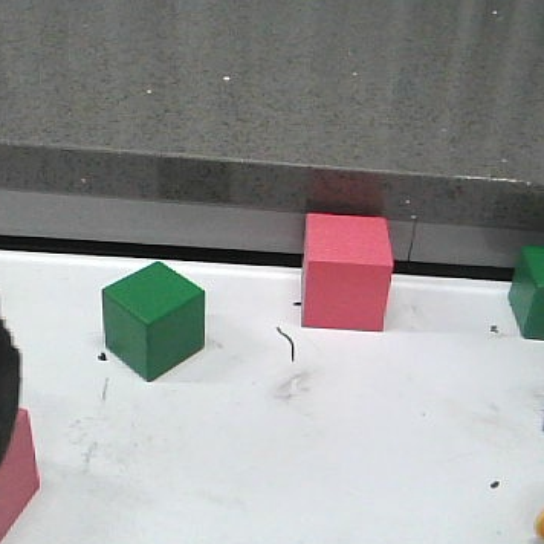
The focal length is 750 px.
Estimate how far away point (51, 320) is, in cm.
52.1
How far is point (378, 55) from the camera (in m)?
0.76
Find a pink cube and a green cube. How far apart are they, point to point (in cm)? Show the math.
Pink cube: pixel (347, 248), depth ≈ 52.0 cm
Green cube: pixel (153, 309), depth ≈ 46.6 cm
Gap across the image ≈ 12.8 cm
Depth gap = 52.0 - 46.6 = 5.4 cm
Total distance = √(gap across the image² + depth gap²) = √(12.8² + 5.4²) = 13.9 cm
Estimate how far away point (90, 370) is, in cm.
48.4
